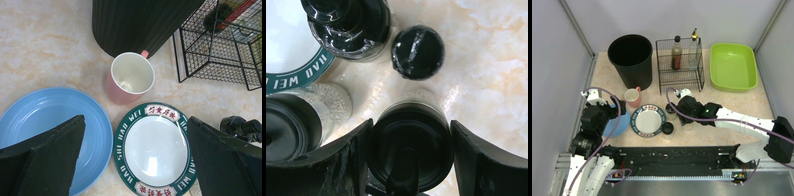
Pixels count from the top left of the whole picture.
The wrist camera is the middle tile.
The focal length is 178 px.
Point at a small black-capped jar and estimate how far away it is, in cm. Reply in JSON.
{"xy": [418, 51], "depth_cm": 12.8}
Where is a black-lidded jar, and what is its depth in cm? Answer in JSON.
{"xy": [410, 142], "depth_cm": 11.5}
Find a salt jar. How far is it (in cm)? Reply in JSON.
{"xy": [287, 126], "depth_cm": 13.4}
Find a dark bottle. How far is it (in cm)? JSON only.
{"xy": [349, 24], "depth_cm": 10.5}
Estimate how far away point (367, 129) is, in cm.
12.3
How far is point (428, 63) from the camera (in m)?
0.131
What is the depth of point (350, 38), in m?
0.119
